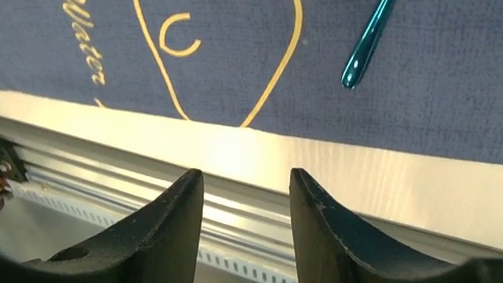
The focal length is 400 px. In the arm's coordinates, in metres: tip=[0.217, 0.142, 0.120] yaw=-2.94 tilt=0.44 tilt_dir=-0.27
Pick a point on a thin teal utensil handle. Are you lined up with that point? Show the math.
Thin teal utensil handle: at (355, 66)
Spot straight below the gripper: (319, 45)
Offset right in the picture ≈ 0.022 m
Offset up in the picture ≈ -0.009 m
Picture right, in the arm's axes = (cos(yaw), sin(yaw)) = (cos(-2.94), sin(-2.94)) = (-0.980, -0.200)
Picture up, in the arm's axes = (-sin(yaw), cos(yaw)) = (0.200, -0.980)
Move = offset right × picture right + offset up × picture up = 0.022 × (-0.980, -0.200) + (-0.009) × (0.200, -0.980) = (-0.023, 0.004) m
New position = tip + move = (0.217, 0.142) + (-0.023, 0.004) = (0.194, 0.146) m
Length of the move = √((-0.023)² + 0.004²) = 0.023 m
Lined up (within 0.02 m)? 0.023 ≥ 0.02, so no
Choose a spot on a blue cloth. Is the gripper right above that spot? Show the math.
Blue cloth: at (473, 76)
Spot straight below the gripper: (319, 45)
Offset right in the picture ≈ 0.081 m
Offset up in the picture ≈ 0.001 m
Picture right, in the arm's axes = (cos(yaw), sin(yaw)) = (cos(-2.94), sin(-2.94)) = (-0.980, -0.200)
Picture up, in the arm's axes = (-sin(yaw), cos(yaw)) = (0.200, -0.980)
Move = offset right × picture right + offset up × picture up = 0.081 × (-0.980, -0.200) + 0.001 × (0.200, -0.980) = (-0.079, -0.017) m
New position = tip + move = (0.217, 0.142) + (-0.079, -0.017) = (0.138, 0.125) m
Length of the move = √((-0.079)² + (-0.017)²) = 0.081 m
Lined up (within 0.02 m)? 0.081 ≥ 0.02, so no
